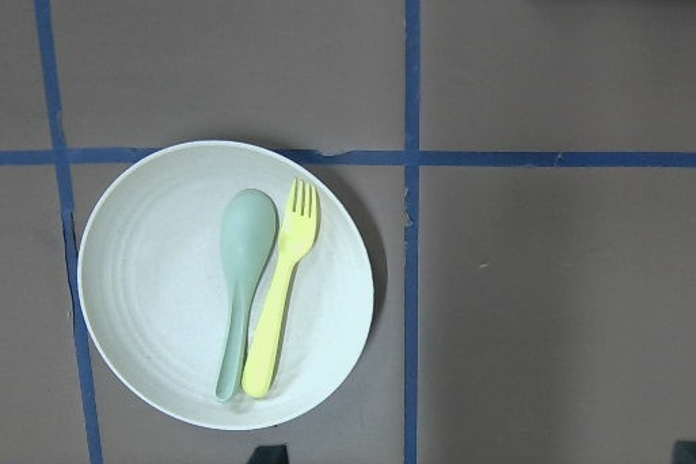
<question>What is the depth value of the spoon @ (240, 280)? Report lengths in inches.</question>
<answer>About 17.2in.</answer>
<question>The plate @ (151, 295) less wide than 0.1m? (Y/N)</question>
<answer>N.</answer>
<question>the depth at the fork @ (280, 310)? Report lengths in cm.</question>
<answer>About 44.3cm from the camera.</answer>
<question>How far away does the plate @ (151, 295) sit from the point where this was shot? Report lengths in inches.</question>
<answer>17.6in or so.</answer>
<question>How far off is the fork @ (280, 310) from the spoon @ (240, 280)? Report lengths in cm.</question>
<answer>I'd say 3.3cm.</answer>
